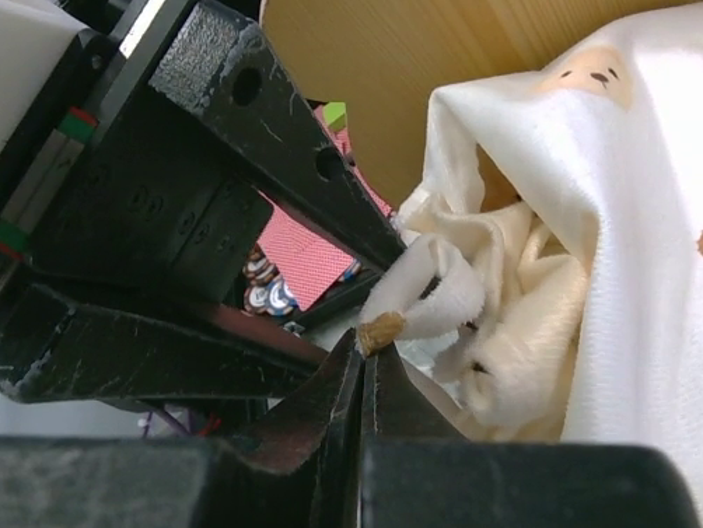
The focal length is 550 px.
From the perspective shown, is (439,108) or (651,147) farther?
(439,108)

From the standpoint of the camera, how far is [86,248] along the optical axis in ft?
0.389

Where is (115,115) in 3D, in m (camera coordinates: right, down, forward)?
(-0.044, -0.028, 0.107)

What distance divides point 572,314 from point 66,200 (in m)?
0.108

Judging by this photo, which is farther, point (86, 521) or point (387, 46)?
point (387, 46)

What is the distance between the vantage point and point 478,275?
142 millimetres

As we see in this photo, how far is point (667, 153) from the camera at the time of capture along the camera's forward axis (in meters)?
0.144

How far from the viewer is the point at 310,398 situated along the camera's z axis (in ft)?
0.315

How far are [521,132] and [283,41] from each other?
0.101 m

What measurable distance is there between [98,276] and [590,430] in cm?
10.9

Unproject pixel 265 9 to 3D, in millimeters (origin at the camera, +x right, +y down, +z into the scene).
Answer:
(-30, -89, 196)

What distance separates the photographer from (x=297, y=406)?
92 mm

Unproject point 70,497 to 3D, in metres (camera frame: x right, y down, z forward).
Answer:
(-0.016, 0.014, 0.032)

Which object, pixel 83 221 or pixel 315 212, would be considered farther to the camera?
pixel 315 212

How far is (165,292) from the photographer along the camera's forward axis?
151 millimetres

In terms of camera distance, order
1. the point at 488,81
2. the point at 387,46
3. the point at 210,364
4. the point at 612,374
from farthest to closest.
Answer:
the point at 387,46 → the point at 488,81 → the point at 210,364 → the point at 612,374

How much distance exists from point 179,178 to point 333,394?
6.8 centimetres

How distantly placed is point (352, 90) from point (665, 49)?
0.118 metres

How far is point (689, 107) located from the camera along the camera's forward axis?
150mm

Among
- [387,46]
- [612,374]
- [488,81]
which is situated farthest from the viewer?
[387,46]

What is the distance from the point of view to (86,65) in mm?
111

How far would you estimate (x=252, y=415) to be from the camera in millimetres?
476
